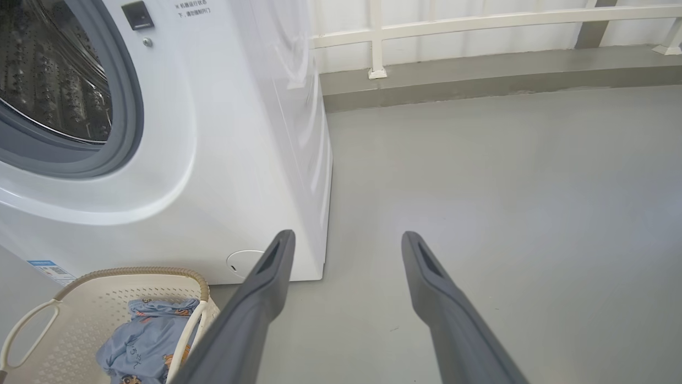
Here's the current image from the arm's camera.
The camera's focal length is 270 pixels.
[request] How far is pixel (208, 116) from where the picture was taken, in meters?
[reply] 0.282 m
[request] Going by depth from the camera, is pixel (493, 220) the nearer one relative to pixel (46, 141)? (yes/no)
[reply] no
[request] Pixel (570, 118) is less than 0.3 m from camera, true? (yes/no)
[reply] no
[request] how much farther is pixel (356, 183) compared to pixel (460, 246)
Report lengths in meters.
[reply] 0.185 m
